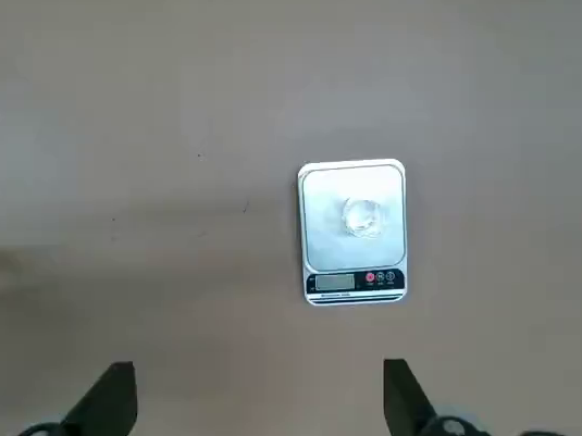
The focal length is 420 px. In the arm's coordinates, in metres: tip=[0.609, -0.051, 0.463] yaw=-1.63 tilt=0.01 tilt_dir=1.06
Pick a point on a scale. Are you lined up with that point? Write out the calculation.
Scale: at (351, 199)
Where the gripper would land: (283, 217)
Gap right in the image ≈ 0.093 m
Gap up in the image ≈ 0.028 m
Image right, in the arm's axes = (cos(yaw), sin(yaw)) = (cos(-1.63), sin(-1.63)) = (-0.059, -0.998)
Image up, in the arm's axes = (-sin(yaw), cos(yaw)) = (0.998, -0.059)
Move = gap right × image right + gap up × image up = 0.093 × (-0.059, -0.998) + 0.028 × (0.998, -0.059) = (0.022, -0.094) m
Target = tip + move = (0.609, -0.051) + (0.022, -0.094) = (0.631, -0.145) m
Length of the move = √(0.022² + (-0.094)²) = 0.097 m
Lined up (within 0.02 m)? 0.097 ≥ 0.02, so no
